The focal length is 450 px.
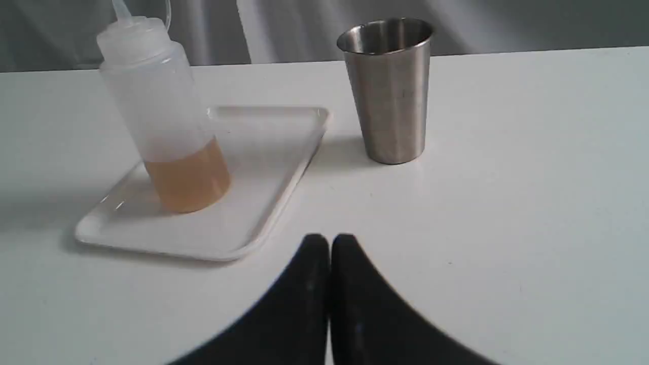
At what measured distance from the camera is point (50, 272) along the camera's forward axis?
390 millimetres

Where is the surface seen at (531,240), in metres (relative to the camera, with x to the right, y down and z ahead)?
(0.163, 0.054, 0.361)

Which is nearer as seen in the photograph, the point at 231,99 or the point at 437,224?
the point at 437,224

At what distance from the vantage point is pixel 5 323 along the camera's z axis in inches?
13.67

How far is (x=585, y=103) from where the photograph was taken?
0.53 meters

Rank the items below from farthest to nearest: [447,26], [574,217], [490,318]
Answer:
1. [447,26]
2. [574,217]
3. [490,318]

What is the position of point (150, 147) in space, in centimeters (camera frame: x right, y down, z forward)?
(-15.9, -2.1, 41.2)

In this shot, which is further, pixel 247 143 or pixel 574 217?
pixel 247 143

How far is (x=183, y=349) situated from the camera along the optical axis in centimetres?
31.2

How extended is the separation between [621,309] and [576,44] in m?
0.91

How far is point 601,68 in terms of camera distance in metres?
0.59

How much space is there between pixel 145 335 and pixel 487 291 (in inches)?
9.65

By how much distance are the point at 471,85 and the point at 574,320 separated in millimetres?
372

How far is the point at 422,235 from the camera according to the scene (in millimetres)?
380

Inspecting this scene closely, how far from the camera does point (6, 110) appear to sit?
0.72 meters

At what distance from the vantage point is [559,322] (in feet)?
0.98

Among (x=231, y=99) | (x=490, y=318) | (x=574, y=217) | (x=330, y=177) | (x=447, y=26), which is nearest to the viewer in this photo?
(x=490, y=318)

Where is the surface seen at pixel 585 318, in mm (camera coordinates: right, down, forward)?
(170, 96, 298)

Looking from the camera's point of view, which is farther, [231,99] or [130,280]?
[231,99]

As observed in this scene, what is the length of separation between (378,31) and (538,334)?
31.0cm

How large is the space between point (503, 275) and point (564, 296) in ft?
0.13

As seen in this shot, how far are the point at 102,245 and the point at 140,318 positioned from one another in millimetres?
104

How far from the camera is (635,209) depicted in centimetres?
37.7
